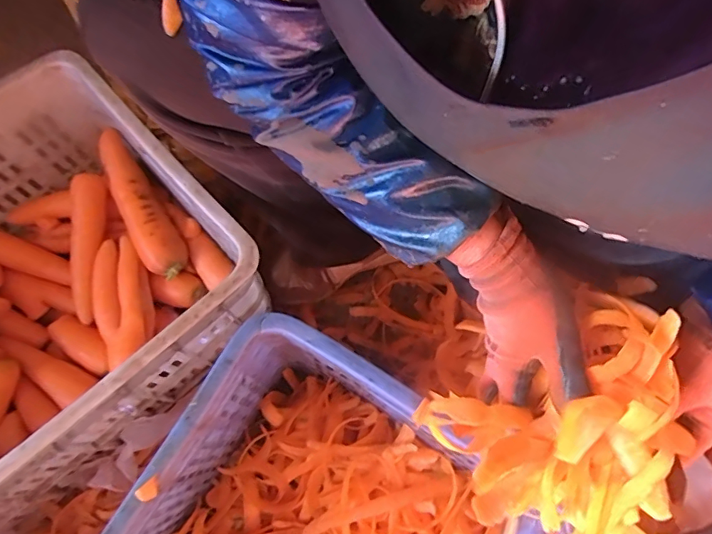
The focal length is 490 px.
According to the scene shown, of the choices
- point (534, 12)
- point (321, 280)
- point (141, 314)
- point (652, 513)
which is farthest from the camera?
point (321, 280)

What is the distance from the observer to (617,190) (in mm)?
196

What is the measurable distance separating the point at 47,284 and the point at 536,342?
660mm

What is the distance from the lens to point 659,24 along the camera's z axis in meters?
0.155

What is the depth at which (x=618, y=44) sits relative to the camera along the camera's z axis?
0.165 metres

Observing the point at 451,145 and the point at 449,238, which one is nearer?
the point at 451,145

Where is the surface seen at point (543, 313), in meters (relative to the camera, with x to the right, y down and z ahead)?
(0.122, 0.030, 0.315)

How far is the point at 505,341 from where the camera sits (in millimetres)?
336

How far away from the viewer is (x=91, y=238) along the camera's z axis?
0.660 m

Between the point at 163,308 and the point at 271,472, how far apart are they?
0.256 metres

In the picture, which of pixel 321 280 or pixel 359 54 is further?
pixel 321 280

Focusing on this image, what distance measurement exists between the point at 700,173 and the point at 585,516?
0.233m

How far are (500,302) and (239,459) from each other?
46.9 centimetres

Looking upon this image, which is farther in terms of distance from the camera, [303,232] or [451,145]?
[303,232]

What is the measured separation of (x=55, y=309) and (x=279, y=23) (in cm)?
62.0

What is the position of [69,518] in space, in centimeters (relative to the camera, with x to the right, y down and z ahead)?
(-34.6, 30.4, 60.6)

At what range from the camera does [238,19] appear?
0.245 metres

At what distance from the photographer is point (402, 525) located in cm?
54.8

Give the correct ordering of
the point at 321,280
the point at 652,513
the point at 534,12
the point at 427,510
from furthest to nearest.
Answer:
the point at 321,280
the point at 427,510
the point at 652,513
the point at 534,12

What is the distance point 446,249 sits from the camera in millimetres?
315

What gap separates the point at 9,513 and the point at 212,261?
0.337 metres

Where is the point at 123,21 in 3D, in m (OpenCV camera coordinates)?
(-0.161, -0.170, 0.345)

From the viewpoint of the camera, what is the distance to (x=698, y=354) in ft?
1.050
